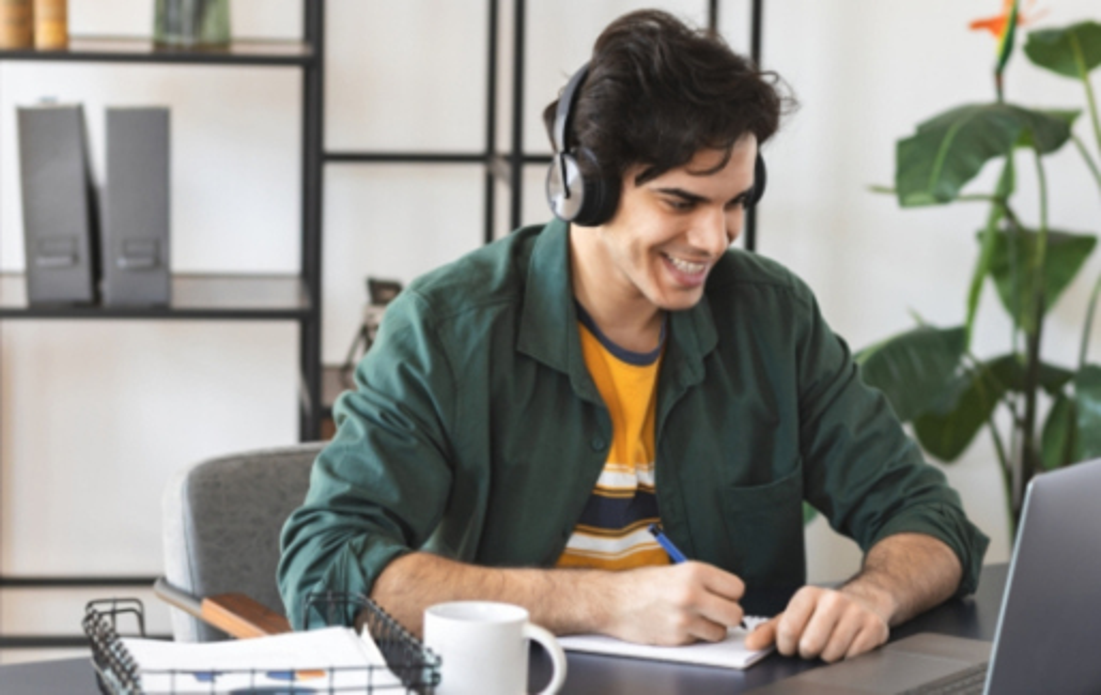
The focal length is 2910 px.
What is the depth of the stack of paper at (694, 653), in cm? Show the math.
Endpoints: (557, 641), (767, 620)
True size ~ 18.3 cm
Size in the image = sqrt((767 - 557)**2 + (641 - 620)**2) = 211 px
Depth = focal length * true size / size in the image = 2910 * 18.3 / 211 = 252.4 cm
